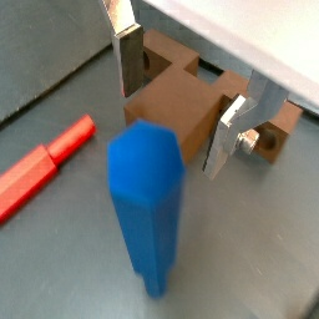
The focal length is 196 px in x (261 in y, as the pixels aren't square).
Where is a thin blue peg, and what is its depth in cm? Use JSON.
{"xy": [148, 201], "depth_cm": 4.8}
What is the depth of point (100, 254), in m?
0.142
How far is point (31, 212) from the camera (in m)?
0.160
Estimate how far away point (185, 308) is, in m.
0.124
